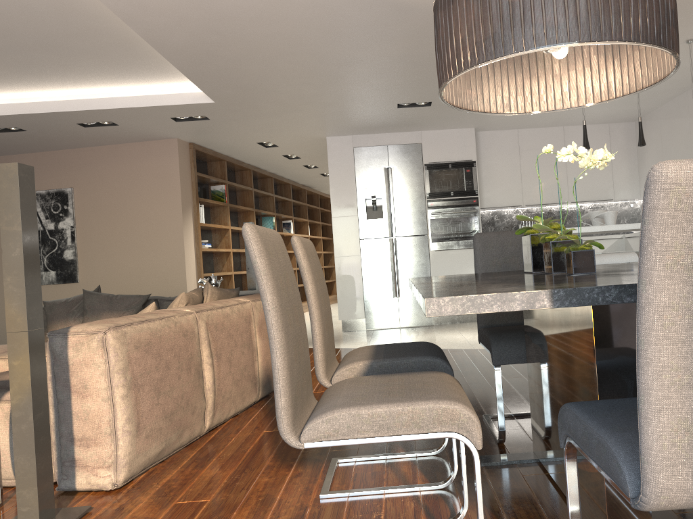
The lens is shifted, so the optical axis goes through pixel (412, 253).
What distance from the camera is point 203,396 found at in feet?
9.92

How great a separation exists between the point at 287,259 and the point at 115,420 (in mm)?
1214

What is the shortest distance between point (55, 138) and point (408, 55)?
4.47 meters

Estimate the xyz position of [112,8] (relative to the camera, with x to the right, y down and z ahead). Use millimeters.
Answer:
(-1825, -1494, 3624)

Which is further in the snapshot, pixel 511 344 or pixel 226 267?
pixel 226 267

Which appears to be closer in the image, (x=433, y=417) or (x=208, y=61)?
(x=433, y=417)

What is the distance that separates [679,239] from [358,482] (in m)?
1.76

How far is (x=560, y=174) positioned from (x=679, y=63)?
615cm

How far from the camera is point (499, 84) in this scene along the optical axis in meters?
2.04

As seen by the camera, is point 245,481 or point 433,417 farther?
point 245,481

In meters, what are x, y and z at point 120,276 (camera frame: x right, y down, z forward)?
(-3.52, 0.27, 7.20)

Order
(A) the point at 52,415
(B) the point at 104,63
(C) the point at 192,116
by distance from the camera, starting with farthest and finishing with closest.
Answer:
(C) the point at 192,116 > (B) the point at 104,63 > (A) the point at 52,415

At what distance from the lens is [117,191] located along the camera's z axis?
23.7 ft

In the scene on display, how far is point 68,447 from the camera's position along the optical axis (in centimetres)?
239

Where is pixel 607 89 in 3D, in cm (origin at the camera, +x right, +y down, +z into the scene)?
(72, -60, 219)

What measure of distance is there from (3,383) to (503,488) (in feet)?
7.17

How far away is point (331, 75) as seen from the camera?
5173 mm

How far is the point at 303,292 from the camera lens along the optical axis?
39.3 feet

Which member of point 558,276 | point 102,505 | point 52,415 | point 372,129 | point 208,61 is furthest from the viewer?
point 372,129

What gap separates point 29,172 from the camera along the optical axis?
6.91 feet

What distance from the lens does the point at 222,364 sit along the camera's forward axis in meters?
3.23

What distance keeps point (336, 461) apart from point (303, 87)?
387cm

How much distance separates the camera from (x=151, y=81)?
558cm
